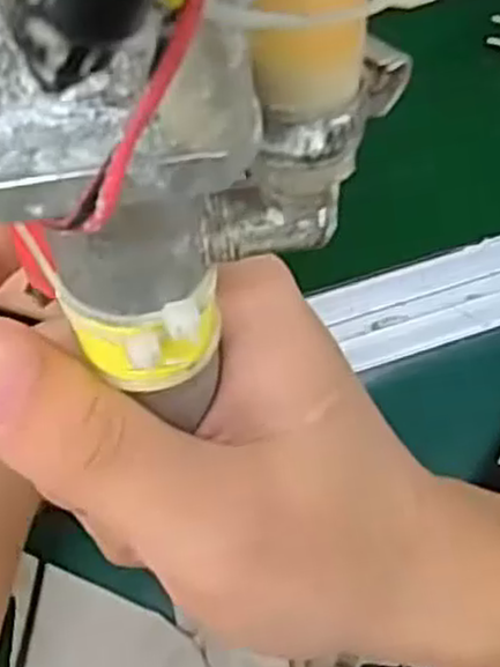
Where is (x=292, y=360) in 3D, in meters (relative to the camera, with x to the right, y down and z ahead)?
(0.009, 0.005, 0.169)

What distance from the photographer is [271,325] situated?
0.554 ft

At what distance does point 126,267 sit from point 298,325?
0.057 meters

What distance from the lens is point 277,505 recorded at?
6.32 inches

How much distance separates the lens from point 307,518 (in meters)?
0.164

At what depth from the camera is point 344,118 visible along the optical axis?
115 mm

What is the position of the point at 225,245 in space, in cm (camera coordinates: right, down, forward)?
(-0.4, -1.4, 13.3)

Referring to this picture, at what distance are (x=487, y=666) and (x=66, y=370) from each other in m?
0.120

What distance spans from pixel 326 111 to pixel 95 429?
0.067 m

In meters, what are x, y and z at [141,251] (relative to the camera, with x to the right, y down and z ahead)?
(-0.016, -0.012, 0.123)

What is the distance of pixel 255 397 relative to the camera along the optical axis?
0.165 metres

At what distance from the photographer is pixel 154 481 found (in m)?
0.150

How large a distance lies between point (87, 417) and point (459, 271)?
0.279m

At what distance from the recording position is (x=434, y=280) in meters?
0.392

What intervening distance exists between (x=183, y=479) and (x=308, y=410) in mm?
29

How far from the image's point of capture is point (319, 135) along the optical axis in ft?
0.376

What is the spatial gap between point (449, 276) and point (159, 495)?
0.270 m

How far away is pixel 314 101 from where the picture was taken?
0.365 ft
